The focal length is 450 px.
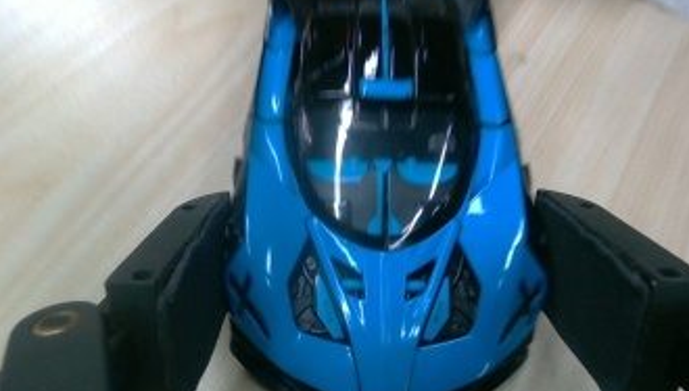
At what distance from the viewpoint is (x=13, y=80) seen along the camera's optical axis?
0.461 feet

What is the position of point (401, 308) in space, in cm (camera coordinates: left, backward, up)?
(-1.1, -9.0, -2.2)

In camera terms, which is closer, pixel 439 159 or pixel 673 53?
pixel 439 159

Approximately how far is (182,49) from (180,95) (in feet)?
0.063

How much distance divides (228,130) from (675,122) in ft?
0.448

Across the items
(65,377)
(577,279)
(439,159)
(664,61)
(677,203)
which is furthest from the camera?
(664,61)

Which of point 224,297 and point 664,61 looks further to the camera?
point 664,61

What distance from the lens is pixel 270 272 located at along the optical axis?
9.0 cm

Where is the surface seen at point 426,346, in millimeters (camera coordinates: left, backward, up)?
(-16, -89, -29)

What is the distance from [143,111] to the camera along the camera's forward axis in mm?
136

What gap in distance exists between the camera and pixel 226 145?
0.132 m

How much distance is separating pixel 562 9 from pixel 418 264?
123 mm

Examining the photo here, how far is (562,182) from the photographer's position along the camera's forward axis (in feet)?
0.423

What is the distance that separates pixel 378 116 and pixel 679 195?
9.3cm

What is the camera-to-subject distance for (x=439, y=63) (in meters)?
0.104

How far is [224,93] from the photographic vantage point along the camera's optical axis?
0.460 feet

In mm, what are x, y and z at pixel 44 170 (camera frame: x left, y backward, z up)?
(85, -126, 7)

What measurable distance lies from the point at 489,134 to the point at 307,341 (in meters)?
0.062

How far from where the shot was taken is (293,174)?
0.331 ft

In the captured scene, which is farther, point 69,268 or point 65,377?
point 69,268

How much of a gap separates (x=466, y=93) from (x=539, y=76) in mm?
55

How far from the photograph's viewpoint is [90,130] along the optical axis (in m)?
0.133

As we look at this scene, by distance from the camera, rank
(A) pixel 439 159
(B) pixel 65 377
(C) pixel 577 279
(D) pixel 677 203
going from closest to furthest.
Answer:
(B) pixel 65 377 < (C) pixel 577 279 < (A) pixel 439 159 < (D) pixel 677 203
